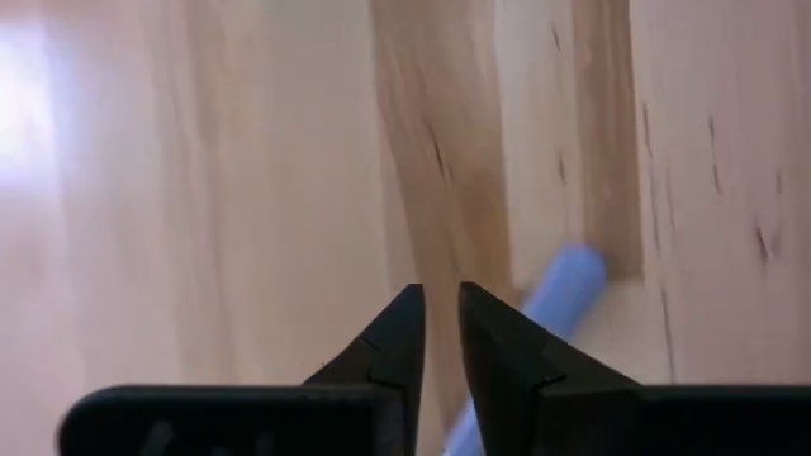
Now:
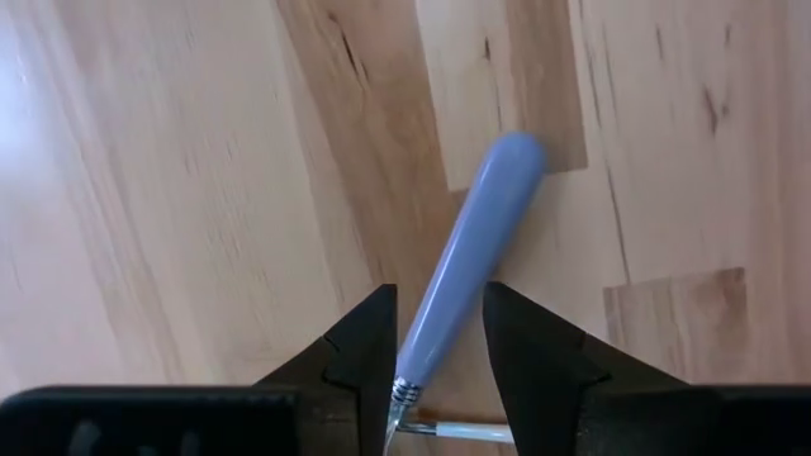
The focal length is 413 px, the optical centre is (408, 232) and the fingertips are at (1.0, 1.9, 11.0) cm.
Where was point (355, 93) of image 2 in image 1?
[439, 189]
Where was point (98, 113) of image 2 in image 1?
[210, 176]
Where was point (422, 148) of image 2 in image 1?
[493, 247]
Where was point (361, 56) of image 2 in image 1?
[449, 161]
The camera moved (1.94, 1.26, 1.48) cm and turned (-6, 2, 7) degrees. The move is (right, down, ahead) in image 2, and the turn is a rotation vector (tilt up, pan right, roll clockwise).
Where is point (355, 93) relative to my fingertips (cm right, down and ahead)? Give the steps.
Match in image 1: (439, 189)
Lens distortion: small
Without the rotation = (439, 189) rotated by (6, -2, -7) degrees = (417, 142)
Shift in x = 417 - 355 = 62 px
Pixels from centre = 417 - 408 = 9 px
Depth = (focal length * move right - pixels from centre * move ahead) / shift = (413 * 1.94 - 9 * 1.48) / 62 = (801.22 - 13.32) / 62 = 787.9 / 62 = 12.7 cm
Right of the camera = (x - centre x) * depth / focal length = (355 - 408) * 12.7 / 413 = -1.6 cm
Down from the camera = (y - centre y) * depth / focal length = (93 - 232) * 12.7 / 413 = -4.3 cm
From the fingertips = (right, down, depth) - fingertips = (-1.6, -4.3, 12.7) - (1.0, 1.9, 11.0) = (-2.6, -6.2, 1.7) cm
Between the fingers? no
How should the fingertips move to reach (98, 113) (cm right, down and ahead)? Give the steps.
Match in image 1: (210, 176)
Lens distortion: small
Without the rotation = (210, 176) rotated by (6, -2, -7) degrees = (180, 156)
Shift in x = 180 - 98 = 82 px
Pixels from centre = 180 - 408 = -228 px
Depth = (focal length * move right - pixels from centre * move ahead) / shift = (413 * 1.94 - (-228) * 1.48) / 82 = (801.22 - (-337.44)) / 82 = 1138.66 / 82 = 13.9 cm
Right of the camera ~ -10.6 cm
Down from the camera ~ -4.1 cm
From the fingertips = (right, down, depth) - fingertips = (-10.6, -4.1, 13.9) - (1.0, 1.9, 11.0) = (-11.6, -6.0, 2.9) cm
Between the fingers? no
